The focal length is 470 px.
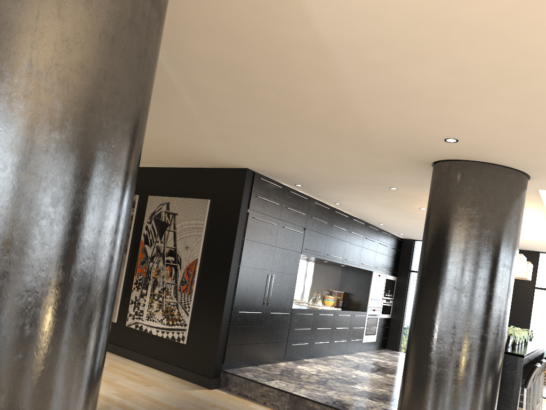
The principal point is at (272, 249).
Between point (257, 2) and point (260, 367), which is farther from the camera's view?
point (260, 367)

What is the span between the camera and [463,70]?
2.49m

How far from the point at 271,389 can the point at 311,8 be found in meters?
4.22

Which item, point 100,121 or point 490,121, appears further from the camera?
point 490,121

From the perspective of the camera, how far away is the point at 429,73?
260 centimetres

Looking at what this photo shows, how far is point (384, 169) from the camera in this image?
190 inches

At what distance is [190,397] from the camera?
17.1 feet

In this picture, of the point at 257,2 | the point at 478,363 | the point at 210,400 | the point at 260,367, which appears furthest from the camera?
the point at 260,367

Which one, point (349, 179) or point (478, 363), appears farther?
point (349, 179)

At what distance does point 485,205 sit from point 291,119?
1.81 meters

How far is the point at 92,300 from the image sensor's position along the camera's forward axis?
1.13m

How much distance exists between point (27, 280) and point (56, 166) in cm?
25

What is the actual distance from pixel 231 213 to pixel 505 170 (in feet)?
10.2

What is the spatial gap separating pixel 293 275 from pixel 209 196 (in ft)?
5.80

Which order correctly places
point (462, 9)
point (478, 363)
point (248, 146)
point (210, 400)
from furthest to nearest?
point (210, 400) > point (248, 146) > point (478, 363) > point (462, 9)

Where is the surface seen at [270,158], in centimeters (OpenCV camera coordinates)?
(-3, -100, 515)

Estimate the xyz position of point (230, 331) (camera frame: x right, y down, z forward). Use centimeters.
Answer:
(-53, 101, 585)

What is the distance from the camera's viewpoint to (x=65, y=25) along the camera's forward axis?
40.0 inches

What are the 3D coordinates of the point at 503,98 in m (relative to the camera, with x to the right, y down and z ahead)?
(1.34, -0.89, 2.75)

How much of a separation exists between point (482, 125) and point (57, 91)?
116 inches

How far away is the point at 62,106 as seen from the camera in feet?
3.35

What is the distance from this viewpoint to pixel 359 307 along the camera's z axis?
9492mm

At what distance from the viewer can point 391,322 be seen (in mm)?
10545
